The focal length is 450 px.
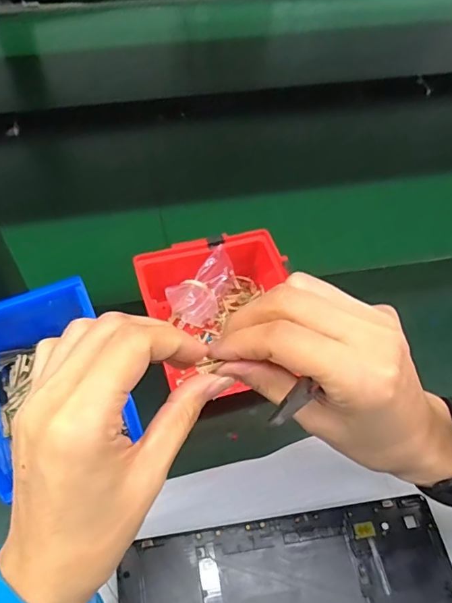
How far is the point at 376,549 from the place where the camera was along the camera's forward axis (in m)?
0.312

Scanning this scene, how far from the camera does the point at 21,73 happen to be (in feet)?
2.897

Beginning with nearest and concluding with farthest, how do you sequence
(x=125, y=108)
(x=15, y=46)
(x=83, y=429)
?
(x=83, y=429) → (x=125, y=108) → (x=15, y=46)

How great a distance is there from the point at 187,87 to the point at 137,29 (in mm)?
147

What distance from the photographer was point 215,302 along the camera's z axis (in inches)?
16.28

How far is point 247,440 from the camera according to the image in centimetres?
31.4

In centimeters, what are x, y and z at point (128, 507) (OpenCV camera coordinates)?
(-4.0, 8.5, 17.2)

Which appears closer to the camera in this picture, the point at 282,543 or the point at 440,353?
the point at 282,543

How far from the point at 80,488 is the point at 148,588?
180 mm

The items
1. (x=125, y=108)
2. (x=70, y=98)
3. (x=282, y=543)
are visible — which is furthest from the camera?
(x=70, y=98)

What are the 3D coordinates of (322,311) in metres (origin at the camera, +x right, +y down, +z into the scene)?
(0.043, 0.007, 0.209)

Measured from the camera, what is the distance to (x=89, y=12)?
89.1 cm

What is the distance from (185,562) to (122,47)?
0.939 metres

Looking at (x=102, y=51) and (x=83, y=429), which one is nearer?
(x=83, y=429)

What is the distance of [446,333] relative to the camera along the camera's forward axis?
437 mm

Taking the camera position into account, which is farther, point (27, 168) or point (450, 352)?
point (27, 168)

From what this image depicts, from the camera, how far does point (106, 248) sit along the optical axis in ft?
1.946

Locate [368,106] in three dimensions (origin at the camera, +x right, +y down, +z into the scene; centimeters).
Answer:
(20.1, -26.6, 72.3)

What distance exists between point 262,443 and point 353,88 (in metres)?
0.571

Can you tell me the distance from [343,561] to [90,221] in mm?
469

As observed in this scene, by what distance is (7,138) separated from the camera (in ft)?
2.030

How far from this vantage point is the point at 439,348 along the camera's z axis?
42.8cm

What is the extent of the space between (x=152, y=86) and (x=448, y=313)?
809 millimetres
